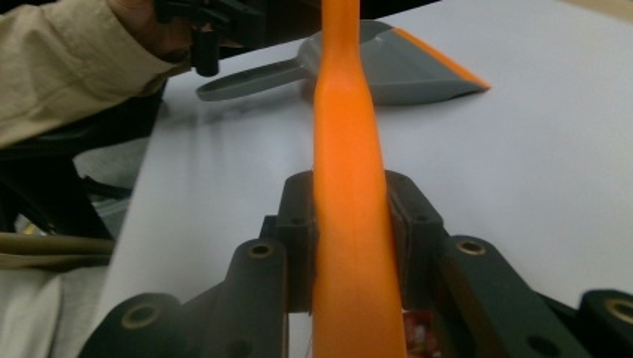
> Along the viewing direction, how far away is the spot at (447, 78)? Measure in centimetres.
roughly 29.8 cm
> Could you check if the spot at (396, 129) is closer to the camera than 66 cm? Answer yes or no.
yes
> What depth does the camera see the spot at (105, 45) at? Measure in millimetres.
roughly 286 mm
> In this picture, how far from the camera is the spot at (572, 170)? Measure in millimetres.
roughly 203 mm
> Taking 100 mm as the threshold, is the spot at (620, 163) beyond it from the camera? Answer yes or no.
yes
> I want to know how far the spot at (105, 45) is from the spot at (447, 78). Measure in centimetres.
roughly 31.1 cm
